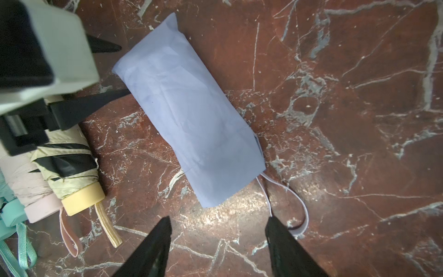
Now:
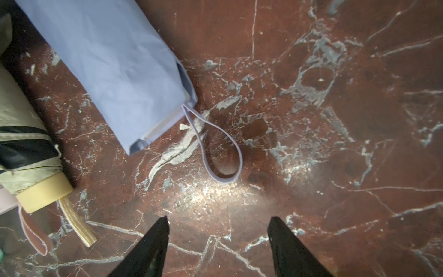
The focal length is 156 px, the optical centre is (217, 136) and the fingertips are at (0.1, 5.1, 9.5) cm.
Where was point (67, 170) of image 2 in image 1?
[102, 180]
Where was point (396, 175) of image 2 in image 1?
[378, 183]
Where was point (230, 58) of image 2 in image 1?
[236, 90]
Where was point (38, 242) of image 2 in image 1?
[71, 244]
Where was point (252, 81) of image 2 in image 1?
[254, 107]
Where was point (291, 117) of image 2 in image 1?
[286, 136]
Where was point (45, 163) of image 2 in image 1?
[87, 173]
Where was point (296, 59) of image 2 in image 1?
[287, 91]
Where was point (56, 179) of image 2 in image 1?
[93, 187]
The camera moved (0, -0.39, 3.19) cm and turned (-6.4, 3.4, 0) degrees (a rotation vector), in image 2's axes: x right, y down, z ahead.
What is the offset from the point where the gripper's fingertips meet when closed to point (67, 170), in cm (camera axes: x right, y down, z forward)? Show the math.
In image 1: (102, 180)
Lens distortion: small
Corrected for the turn = (102, 180) rotated by (6.4, -3.4, 0) degrees = (90, 163)
Parallax in x = 90 - 67 = 23 px
Pixels from centre = 90 - 217 = -127 px
Depth = (focal length * move right - pixels from centre * move ahead) / parallax = (156 * 0 - (-127) * 3.19) / 23 = (0 - (-405.13)) / 23 = 405.13 / 23 = 17.6 cm
Right of the camera: about -17.1 cm
Down from the camera: about 3.6 cm
Offset = (right, down, depth) - fingertips = (-17.1, 3.6, 17.6) - (0.1, 5.1, 9.5) = (-17.2, -1.5, 8.1) cm
Between the fingers? no
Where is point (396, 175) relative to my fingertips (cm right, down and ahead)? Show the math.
In image 1: (378, 183)
Lens distortion: small
Corrected for the turn = (378, 183) rotated by (6.4, -3.4, 0) degrees = (356, 162)
Parallax in x = 356 - 396 = -40 px
Pixels from centre = 356 - 217 = 139 px
Depth = (focal length * move right - pixels from centre * move ahead) / parallax = (156 * 0 - 139 * 3.19) / (-40) = (0 - 443.41) / (-40) = -443.41 / (-40) = 11.1 cm
Right of the camera: about 12.8 cm
Down from the camera: about 2.6 cm
Offset = (right, down, depth) - fingertips = (12.8, 2.6, 11.1) - (0.1, 5.1, 9.5) = (12.7, -2.5, 1.6) cm
Between the fingers? no
